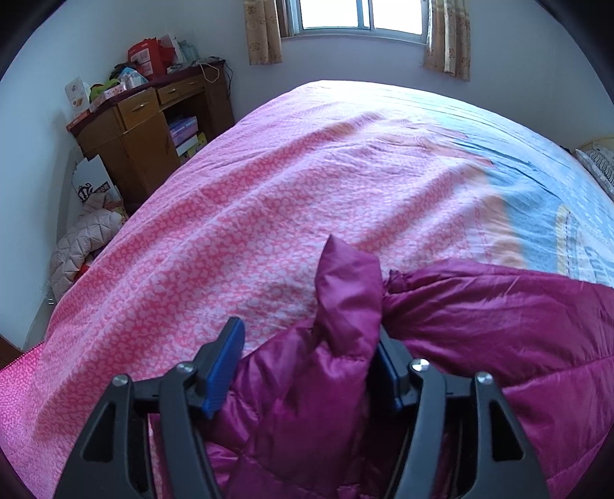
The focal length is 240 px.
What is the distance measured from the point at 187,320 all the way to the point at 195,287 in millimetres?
20

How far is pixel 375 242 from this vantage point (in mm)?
144

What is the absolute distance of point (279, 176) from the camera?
18.8cm

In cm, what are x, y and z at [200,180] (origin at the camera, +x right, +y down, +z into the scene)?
(-10.5, -8.8, 22.5)

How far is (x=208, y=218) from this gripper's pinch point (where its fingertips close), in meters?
0.109

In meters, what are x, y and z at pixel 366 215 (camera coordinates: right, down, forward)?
(0.048, -0.034, 0.158)

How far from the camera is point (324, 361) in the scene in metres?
0.079

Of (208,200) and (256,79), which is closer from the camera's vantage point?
(208,200)

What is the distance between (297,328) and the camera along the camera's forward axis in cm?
10.5

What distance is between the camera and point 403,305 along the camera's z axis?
0.102 metres

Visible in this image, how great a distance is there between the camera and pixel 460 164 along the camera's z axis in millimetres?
218

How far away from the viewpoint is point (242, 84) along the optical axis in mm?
1416

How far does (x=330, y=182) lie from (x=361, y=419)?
16.9 centimetres

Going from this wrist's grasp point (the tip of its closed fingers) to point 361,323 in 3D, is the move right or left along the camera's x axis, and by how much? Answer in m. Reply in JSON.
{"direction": "right", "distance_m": 0.025}

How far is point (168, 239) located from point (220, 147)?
7.80 inches

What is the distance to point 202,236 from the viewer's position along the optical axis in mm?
143

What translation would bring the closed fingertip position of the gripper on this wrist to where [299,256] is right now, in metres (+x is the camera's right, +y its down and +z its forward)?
(0.001, -0.039, 0.010)

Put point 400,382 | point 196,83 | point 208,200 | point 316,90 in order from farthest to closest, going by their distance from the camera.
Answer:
point 196,83 → point 316,90 → point 208,200 → point 400,382

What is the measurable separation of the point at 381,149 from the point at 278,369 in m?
0.249

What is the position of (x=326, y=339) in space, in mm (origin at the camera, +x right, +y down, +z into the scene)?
(11, 29, 87)

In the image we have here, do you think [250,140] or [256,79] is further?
[256,79]

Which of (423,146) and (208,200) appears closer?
(208,200)

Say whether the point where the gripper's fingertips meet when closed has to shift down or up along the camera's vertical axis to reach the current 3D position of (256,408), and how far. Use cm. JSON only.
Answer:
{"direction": "down", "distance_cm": 2.5}

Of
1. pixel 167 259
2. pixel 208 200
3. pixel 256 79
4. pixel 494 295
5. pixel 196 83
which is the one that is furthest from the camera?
pixel 256 79

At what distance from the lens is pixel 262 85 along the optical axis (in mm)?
1412

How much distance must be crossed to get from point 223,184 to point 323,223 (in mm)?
102

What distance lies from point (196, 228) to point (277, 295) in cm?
9.0
